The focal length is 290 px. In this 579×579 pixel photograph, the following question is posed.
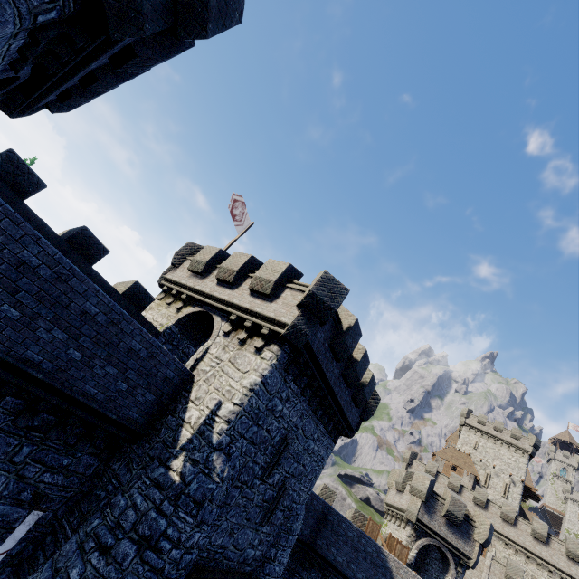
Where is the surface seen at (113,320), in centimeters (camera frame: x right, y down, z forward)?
(-531, 94, 874)

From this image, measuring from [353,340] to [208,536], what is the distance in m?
9.01

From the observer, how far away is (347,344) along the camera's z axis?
1289 centimetres

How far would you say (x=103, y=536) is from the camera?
7996mm

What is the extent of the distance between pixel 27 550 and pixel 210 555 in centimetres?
556

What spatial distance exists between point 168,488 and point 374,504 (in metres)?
89.0

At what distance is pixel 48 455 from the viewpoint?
8.62 metres

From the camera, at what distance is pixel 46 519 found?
898cm

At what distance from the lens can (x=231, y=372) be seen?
11094mm

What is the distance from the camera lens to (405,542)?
23312 mm

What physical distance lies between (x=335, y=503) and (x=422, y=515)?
63842 mm

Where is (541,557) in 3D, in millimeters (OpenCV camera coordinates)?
(28530, 30374, 32781)

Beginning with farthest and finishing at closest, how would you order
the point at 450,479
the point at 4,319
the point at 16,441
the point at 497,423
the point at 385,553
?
the point at 497,423 > the point at 450,479 > the point at 385,553 > the point at 16,441 > the point at 4,319

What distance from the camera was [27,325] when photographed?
7.21m

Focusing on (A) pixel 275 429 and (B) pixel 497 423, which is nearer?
(A) pixel 275 429

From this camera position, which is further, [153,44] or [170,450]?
[170,450]

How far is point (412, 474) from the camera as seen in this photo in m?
27.2

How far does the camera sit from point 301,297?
11.8m

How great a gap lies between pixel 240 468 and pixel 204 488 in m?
1.96

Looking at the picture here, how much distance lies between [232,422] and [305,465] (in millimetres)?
7000

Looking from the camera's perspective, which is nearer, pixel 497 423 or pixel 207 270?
pixel 207 270

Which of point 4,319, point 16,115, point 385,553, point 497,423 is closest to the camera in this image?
point 4,319

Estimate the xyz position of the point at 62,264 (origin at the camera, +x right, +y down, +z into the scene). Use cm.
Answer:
(-587, -64, 750)
